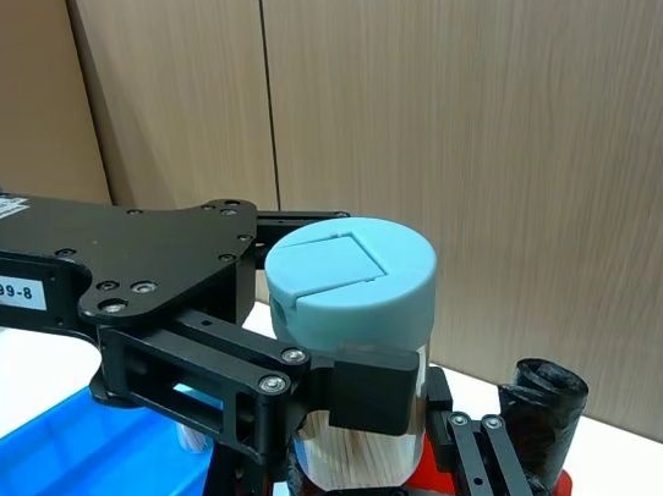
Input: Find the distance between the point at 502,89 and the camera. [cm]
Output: about 44.3 cm
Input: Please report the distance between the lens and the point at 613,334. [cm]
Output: about 46.2 cm
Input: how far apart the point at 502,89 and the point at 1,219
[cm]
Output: about 41.7 cm
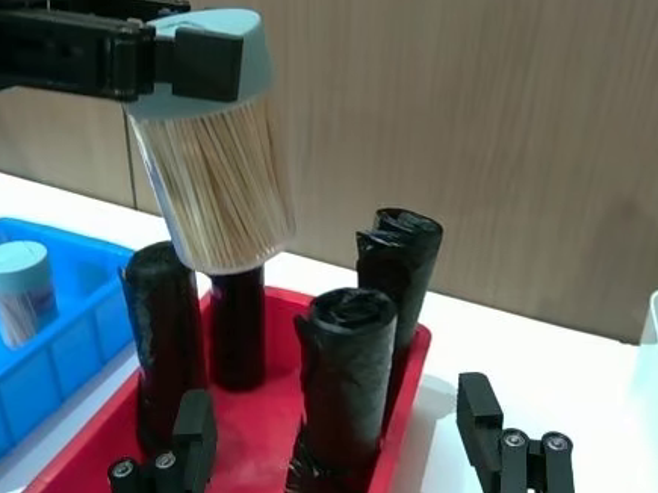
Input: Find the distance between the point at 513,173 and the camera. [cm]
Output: about 53.5 cm
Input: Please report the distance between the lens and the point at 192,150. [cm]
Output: about 18.2 cm
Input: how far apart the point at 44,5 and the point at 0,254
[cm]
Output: about 38.1 cm
